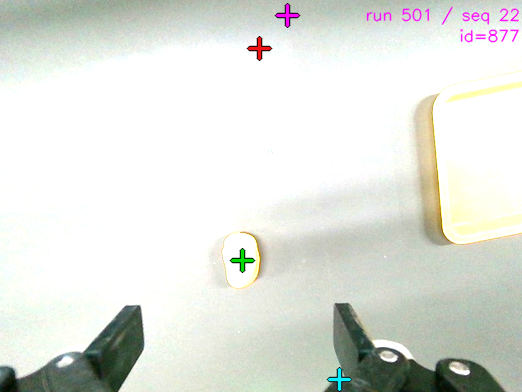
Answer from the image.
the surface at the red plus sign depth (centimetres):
52.5
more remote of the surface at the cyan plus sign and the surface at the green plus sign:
surface at the green plus sign
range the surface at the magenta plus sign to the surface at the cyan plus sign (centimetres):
54.6
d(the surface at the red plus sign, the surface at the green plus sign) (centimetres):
34.2
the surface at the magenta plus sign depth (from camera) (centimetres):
51.8
